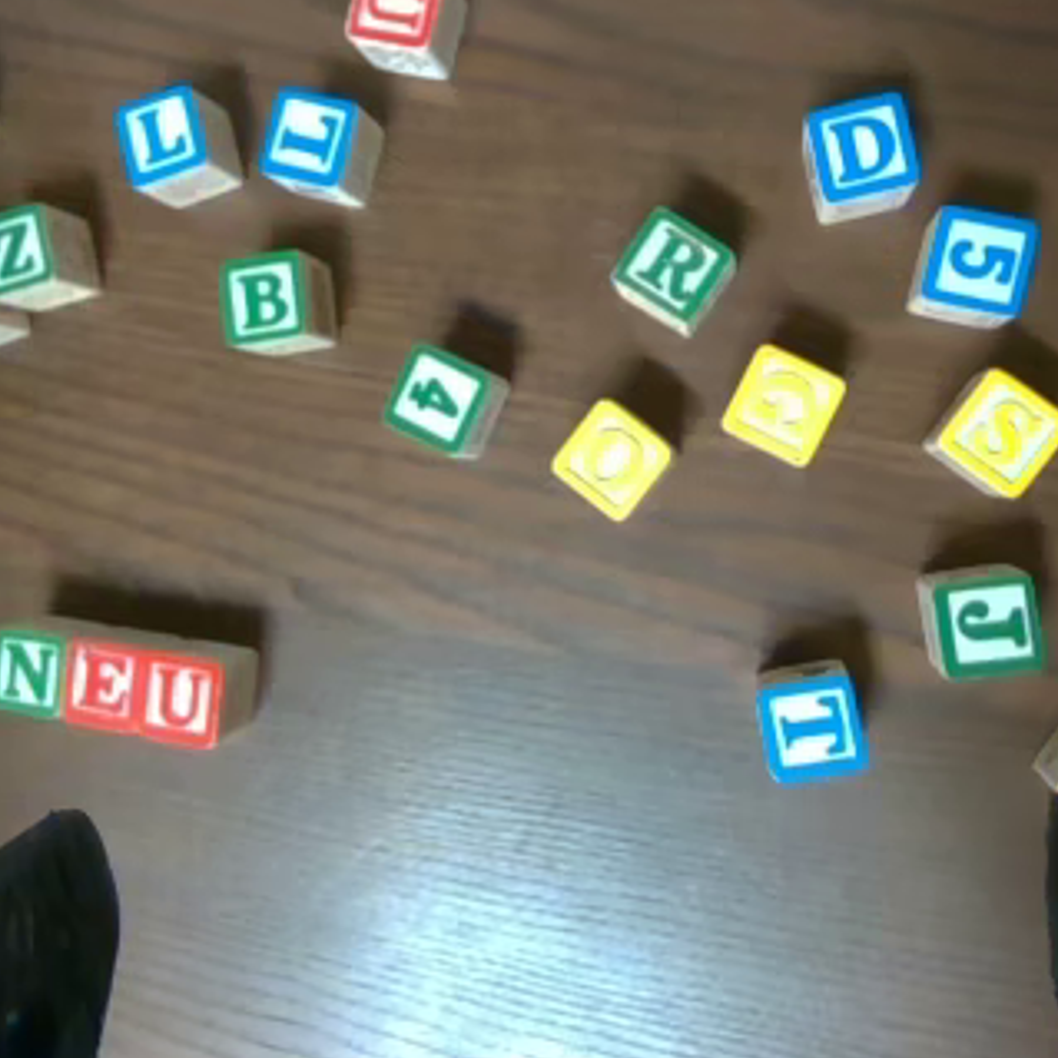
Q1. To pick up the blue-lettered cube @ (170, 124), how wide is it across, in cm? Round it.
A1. 4 centimeters

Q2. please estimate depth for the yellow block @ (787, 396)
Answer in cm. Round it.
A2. 34 centimeters

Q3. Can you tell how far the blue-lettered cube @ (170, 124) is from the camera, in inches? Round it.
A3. 15 inches

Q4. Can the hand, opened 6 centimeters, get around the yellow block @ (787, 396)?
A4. yes

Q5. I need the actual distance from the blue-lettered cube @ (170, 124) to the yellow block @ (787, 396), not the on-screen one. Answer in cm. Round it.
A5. 23 centimeters

